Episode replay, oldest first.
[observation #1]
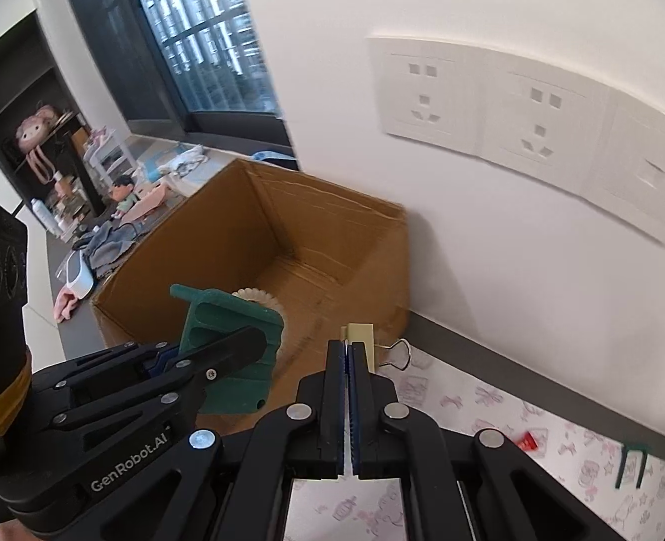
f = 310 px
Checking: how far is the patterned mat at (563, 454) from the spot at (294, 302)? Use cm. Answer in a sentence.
A string stretched from the patterned mat at (563, 454) to the spot at (294, 302) would measure 45.0 centimetres.
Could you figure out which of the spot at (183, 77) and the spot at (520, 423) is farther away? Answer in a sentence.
Checking the spot at (183, 77) against the spot at (520, 423), the farther from the camera turns out to be the spot at (183, 77).
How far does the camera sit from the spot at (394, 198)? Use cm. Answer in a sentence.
From where the picture was taken, the spot at (394, 198) is about 29.6 centimetres away.
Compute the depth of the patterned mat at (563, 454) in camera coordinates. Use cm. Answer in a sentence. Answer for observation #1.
The patterned mat at (563, 454) is at a depth of 25.3 centimetres.
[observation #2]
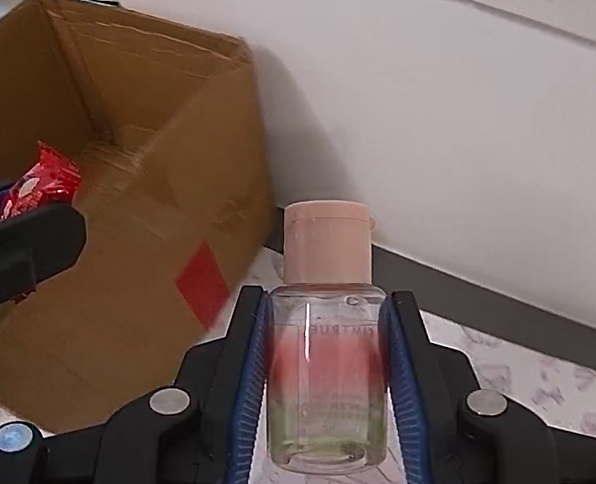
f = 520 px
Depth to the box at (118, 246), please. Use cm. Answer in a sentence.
The distance from the camera to the box at (118, 246) is 30.0 centimetres.
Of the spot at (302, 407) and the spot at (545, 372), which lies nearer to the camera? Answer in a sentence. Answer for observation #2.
The spot at (302, 407) and the spot at (545, 372) differ in depth, and the closer of them is the spot at (302, 407).
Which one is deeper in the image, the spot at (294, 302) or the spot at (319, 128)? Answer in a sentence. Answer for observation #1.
Of the spot at (319, 128) and the spot at (294, 302), the more distant from the viewpoint is the spot at (294, 302).
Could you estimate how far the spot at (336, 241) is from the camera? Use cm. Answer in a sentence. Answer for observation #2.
The spot at (336, 241) appears at a camera distance of 12.8 centimetres.
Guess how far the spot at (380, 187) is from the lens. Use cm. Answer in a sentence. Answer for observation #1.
The z-distance from the camera to the spot at (380, 187) is 29.5 centimetres.
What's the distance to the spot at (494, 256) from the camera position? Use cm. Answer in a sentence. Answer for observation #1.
The estimated depth of the spot at (494, 256) from the camera is 26.3 centimetres.
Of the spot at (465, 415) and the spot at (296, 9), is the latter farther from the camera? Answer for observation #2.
yes
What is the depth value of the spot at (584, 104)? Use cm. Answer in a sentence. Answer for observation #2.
From where the picture was taken, the spot at (584, 104) is about 28.0 centimetres away.
